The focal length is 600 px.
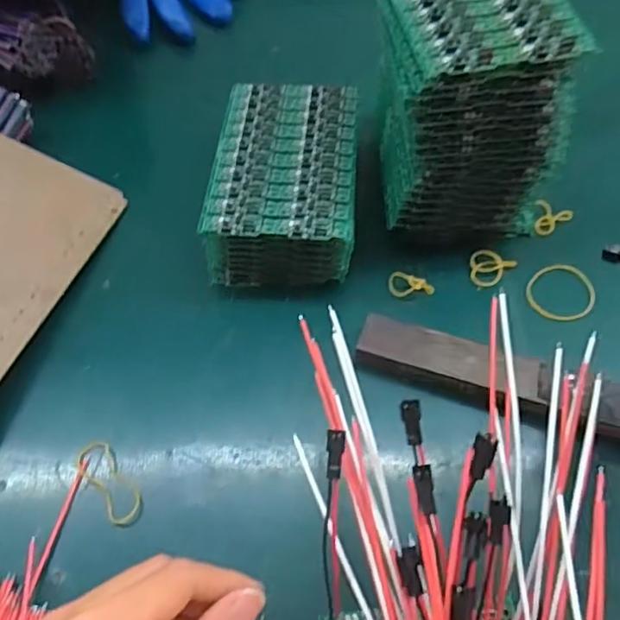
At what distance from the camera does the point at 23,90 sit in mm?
458

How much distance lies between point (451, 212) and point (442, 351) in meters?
0.095

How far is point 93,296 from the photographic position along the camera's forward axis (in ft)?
1.303

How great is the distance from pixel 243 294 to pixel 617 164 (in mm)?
308

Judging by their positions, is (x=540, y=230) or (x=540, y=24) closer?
(x=540, y=24)

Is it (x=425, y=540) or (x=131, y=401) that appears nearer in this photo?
(x=425, y=540)

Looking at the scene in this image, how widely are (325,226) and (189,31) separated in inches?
12.08

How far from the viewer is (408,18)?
324mm

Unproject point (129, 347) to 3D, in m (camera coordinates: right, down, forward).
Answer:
(-0.116, 0.024, 0.382)

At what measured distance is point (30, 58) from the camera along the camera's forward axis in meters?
0.457

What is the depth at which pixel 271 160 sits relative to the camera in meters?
0.387

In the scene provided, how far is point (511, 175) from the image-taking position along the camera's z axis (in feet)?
1.194

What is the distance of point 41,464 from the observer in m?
0.343

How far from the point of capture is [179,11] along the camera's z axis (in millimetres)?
551

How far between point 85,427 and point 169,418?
0.162ft

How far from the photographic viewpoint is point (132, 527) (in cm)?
32.1

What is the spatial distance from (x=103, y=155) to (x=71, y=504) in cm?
27.2

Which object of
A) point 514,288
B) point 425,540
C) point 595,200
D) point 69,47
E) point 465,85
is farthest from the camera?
point 69,47

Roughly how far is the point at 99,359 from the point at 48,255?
0.270 ft

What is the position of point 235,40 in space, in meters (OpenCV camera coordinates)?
(-0.070, -0.252, 0.557)

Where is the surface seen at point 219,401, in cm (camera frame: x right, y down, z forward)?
(-5.5, 5.6, 36.2)

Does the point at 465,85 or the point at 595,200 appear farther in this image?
the point at 595,200

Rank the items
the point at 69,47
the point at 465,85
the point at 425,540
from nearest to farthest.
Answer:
the point at 425,540, the point at 465,85, the point at 69,47
